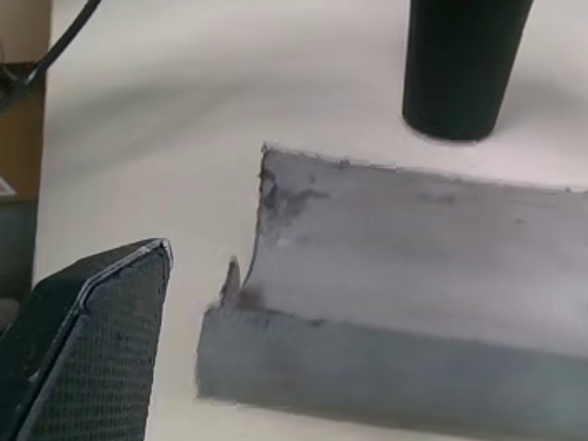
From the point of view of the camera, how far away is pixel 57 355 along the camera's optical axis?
0.215 ft

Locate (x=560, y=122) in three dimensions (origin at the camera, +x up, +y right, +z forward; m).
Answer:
(0.065, 0.176, 0.417)

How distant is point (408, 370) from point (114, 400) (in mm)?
158

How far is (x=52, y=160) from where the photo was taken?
368 mm

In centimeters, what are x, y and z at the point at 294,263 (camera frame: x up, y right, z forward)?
(-1.9, 0.1, 29.0)

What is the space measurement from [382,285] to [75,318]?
8.71 inches

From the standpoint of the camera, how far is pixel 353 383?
0.221 m

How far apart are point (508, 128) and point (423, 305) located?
0.187 m

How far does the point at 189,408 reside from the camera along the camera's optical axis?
0.227 m

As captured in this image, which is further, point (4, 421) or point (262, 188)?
point (262, 188)

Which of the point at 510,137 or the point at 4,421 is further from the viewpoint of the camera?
the point at 510,137

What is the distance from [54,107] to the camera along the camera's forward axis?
0.419 m

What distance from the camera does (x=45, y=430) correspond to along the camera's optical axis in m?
0.062

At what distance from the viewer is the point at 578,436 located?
212 millimetres

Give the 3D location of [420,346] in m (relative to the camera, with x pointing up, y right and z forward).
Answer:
(-0.043, 0.044, 0.220)

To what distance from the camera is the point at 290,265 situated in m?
0.290

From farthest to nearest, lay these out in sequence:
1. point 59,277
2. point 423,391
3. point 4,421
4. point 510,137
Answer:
point 510,137
point 423,391
point 59,277
point 4,421

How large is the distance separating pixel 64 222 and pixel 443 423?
0.667 feet

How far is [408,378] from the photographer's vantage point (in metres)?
0.220

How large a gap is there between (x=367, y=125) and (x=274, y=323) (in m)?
0.218

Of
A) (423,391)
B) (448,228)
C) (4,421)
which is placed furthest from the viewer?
(448,228)

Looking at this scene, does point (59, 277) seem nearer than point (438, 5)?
Yes

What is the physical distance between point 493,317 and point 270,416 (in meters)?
0.104
